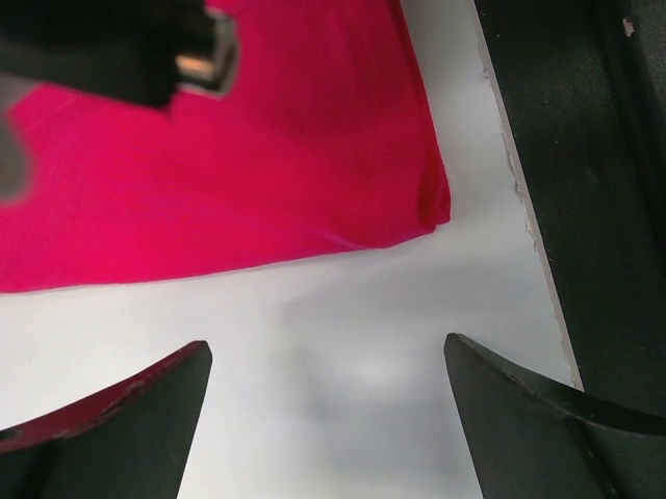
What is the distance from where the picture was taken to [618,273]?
126 millimetres

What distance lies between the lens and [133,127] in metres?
0.218

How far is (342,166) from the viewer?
16.6 cm

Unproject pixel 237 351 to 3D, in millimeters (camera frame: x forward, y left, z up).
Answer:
(238, 58, -58)

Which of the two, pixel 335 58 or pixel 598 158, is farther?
pixel 335 58

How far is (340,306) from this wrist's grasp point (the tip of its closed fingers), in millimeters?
38

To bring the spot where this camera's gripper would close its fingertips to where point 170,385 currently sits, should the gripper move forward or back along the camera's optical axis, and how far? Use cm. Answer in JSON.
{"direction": "back", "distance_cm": 4.2}

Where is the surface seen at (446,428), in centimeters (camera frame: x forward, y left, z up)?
(17.4, -4.8, -7.6)

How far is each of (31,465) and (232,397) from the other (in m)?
0.202

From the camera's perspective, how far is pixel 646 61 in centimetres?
11.0

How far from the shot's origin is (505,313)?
145 mm

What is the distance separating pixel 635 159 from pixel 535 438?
8.6cm

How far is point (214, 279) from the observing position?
0.231 metres

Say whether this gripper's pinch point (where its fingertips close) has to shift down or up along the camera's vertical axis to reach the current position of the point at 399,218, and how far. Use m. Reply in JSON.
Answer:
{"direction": "up", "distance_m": 0.031}

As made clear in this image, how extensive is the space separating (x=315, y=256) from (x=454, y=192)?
0.231 feet

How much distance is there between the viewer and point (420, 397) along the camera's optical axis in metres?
0.177

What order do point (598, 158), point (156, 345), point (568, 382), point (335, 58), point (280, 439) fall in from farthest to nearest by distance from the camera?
point (280, 439) > point (335, 58) > point (598, 158) > point (156, 345) > point (568, 382)

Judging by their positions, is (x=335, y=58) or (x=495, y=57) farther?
(x=335, y=58)

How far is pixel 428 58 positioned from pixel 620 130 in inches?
2.49

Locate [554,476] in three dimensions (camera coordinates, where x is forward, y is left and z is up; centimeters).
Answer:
(8.0, -4.3, -4.5)

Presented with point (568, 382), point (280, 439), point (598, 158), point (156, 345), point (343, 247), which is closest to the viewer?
point (568, 382)

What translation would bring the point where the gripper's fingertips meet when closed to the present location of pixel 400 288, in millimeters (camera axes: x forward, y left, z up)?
(17, -28, 3)

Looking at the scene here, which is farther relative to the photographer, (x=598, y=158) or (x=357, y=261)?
(x=357, y=261)

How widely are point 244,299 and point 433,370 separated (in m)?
0.108

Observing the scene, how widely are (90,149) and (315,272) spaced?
16.0 cm

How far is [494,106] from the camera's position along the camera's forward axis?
0.428 ft

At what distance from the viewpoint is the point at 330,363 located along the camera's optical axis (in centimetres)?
20.1
